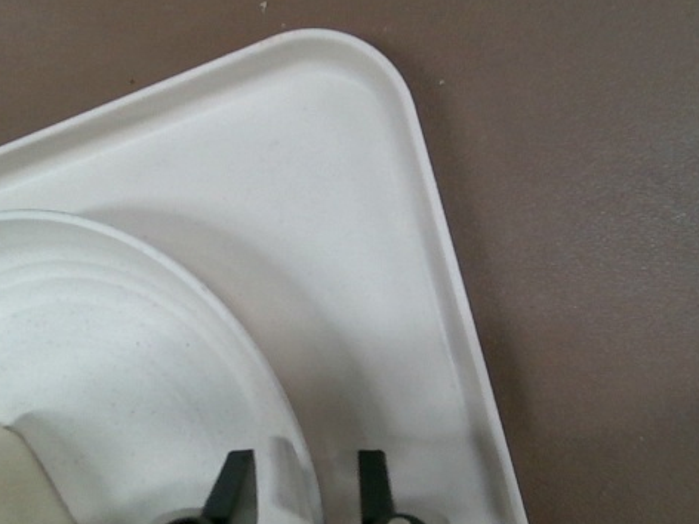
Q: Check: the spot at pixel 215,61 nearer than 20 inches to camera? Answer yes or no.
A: yes
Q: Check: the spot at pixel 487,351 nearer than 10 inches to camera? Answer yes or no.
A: yes
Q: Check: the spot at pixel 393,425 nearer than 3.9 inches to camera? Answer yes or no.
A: no
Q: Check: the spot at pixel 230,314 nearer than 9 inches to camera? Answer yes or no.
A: yes
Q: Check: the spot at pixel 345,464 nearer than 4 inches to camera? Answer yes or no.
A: no
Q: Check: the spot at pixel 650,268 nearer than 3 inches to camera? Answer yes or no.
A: no
